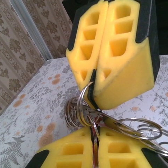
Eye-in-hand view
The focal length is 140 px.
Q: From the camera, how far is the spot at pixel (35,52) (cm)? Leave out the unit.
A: 81.2
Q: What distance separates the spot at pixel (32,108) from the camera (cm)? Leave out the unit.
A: 52.8
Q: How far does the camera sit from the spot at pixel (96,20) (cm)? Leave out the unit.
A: 9.0
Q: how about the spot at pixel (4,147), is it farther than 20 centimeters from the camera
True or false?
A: true
